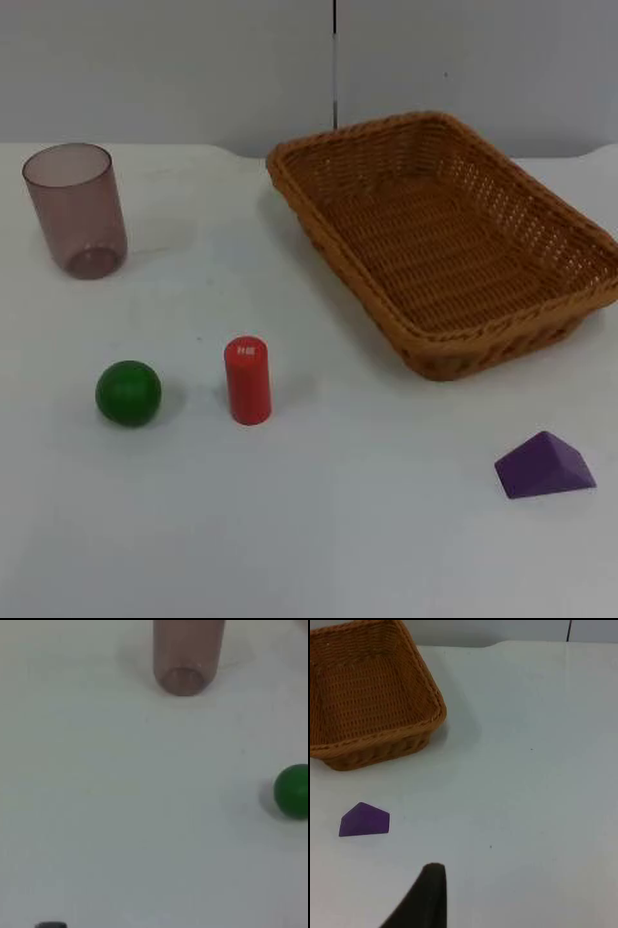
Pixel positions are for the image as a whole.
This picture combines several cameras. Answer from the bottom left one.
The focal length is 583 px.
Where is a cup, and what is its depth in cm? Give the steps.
Position in the image: (190, 632)
Edges: (153, 635), (222, 635)
Apparent span = 222 - 153 = 69 px
Physical span ≈ 6.4 cm
Distance = focal length * physical span / apparent span = 583 * 6.4 / 69 = 54.1 cm
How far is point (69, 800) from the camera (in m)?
0.514
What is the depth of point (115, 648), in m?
0.652
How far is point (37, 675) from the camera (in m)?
0.629
